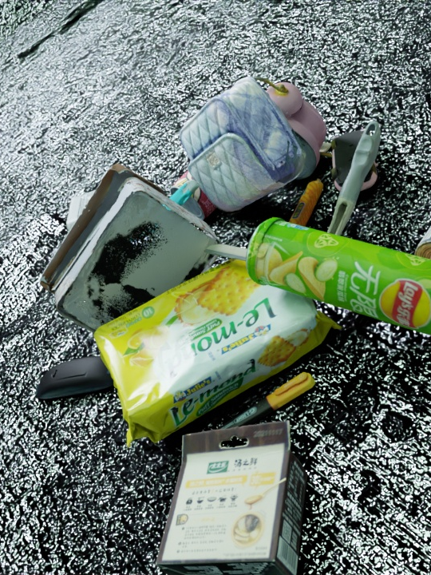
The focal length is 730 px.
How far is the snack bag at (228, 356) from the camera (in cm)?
78.9
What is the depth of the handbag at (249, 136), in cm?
92.1
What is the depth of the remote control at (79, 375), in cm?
91.3
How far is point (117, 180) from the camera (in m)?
1.040
